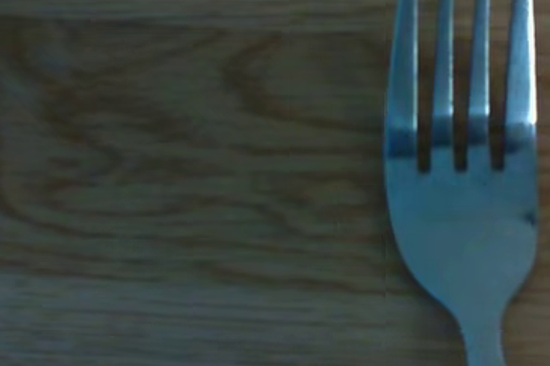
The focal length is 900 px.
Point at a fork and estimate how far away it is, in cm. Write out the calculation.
Location: (463, 210)
Endpoints: (402, 254), (536, 251)
Size in pixels = √((536 - 402)² + (254 - 251)²) = 134 px
Real size ≈ 2.3 cm
Distance = focal length × real size / size in pixels = 900 × 2.3 / 134 = 15.4 cm
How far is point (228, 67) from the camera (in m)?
0.176
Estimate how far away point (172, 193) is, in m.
0.169
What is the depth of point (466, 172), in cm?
16.5
